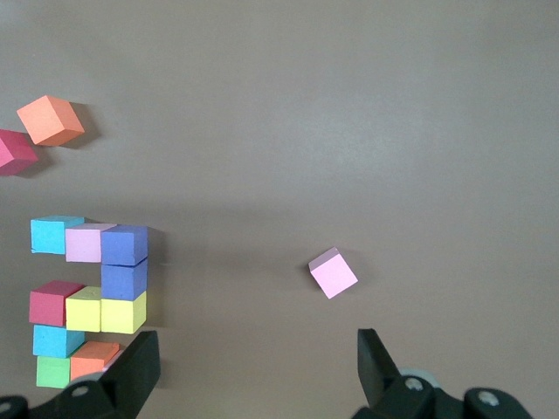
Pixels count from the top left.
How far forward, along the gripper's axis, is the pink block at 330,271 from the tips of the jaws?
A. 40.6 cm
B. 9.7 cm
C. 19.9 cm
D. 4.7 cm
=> A
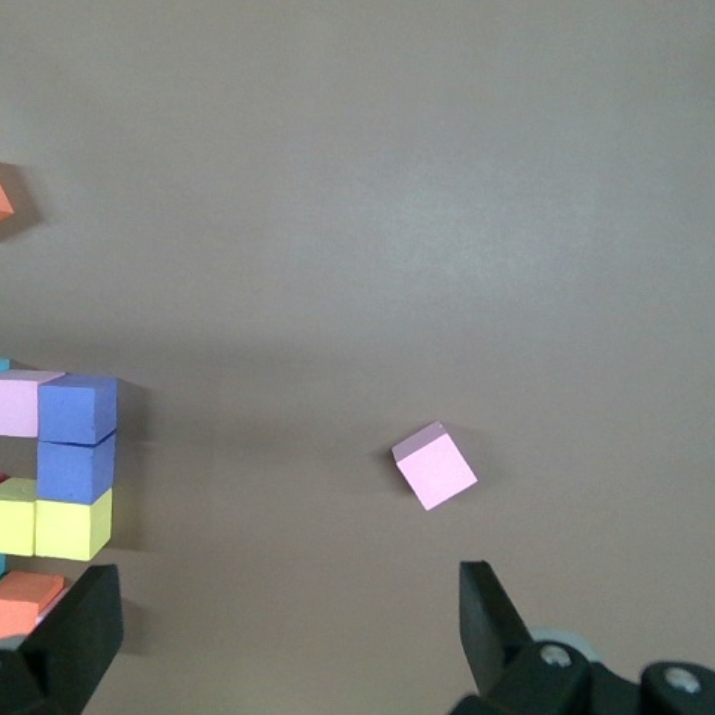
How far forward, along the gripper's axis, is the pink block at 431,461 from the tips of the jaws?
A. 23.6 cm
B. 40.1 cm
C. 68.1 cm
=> B
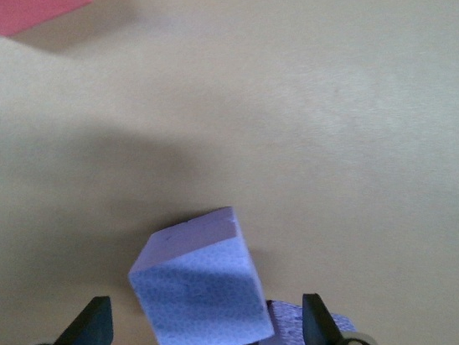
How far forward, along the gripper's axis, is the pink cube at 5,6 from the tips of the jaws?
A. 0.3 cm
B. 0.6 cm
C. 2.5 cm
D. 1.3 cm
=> C
